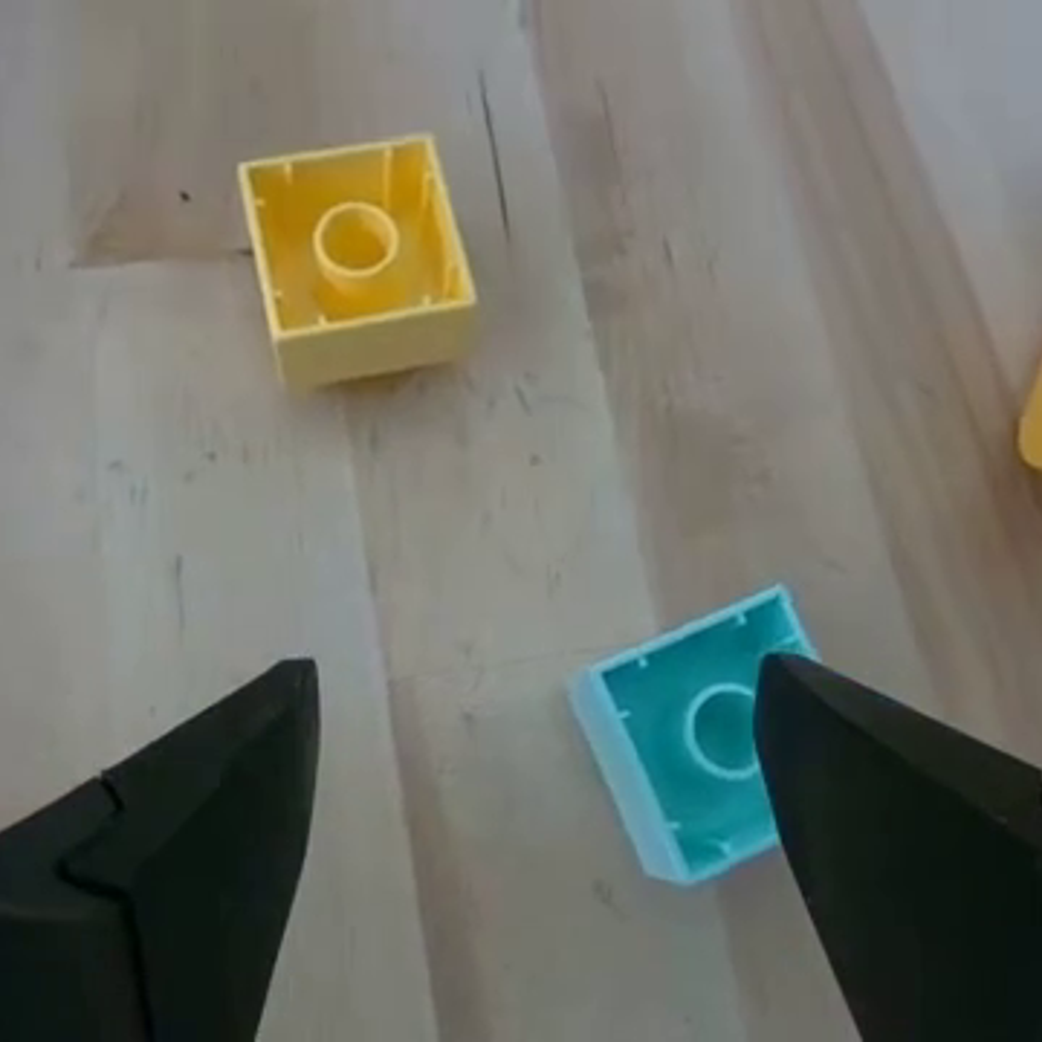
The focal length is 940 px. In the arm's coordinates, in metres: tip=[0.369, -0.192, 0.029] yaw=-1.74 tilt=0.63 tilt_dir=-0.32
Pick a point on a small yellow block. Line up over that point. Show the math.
Small yellow block: pixel (360, 261)
Spot straight below the gripper: (497, 722)
Error right in the image ≈ -0.023 m
Error up in the image ≈ 0.071 m
Image right, in the arm's axes = (cos(yaw), sin(yaw)) = (cos(-1.74), sin(-1.74)) = (-0.168, -0.986)
Image up, in the arm's axes = (-sin(yaw), cos(yaw)) = (0.986, -0.168)
Move = error right · image right + error up · image up = -0.023 · (-0.168, -0.986) + 0.071 · (0.986, -0.168) = (0.074, 0.011) m
Goal = tip + move = (0.369, -0.192) + (0.074, 0.011) = (0.443, -0.181) m
Distance to move = √(0.074² + 0.011²) = 0.075 m
Lined up before moving (within 0.02 m)? 0.075 ≥ 0.02, so no
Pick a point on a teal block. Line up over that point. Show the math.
Teal block: pixel (690, 745)
Spot straight below the gripper: (497, 722)
Error right in the image ≈ 0.023 m
Error up in the image ≈ -0.004 m
Image right, in the arm's axes = (cos(yaw), sin(yaw)) = (cos(-1.74), sin(-1.74)) = (-0.168, -0.986)
Image up, in the arm's axes = (-sin(yaw), cos(yaw)) = (0.986, -0.168)
Move = error right · image right + error up · image up = 0.023 · (-0.168, -0.986) + (-0.004) · (0.986, -0.168) = (-0.008, -0.022) m
Goal = tip + move = (0.369, -0.192) + (-0.008, -0.022) = (0.361, -0.214) m
Distance to move = √((-0.008)² + (-0.022)²) = 0.023 m
Lined up before moving (within 0.02 m)? 0.023 ≥ 0.02, so no
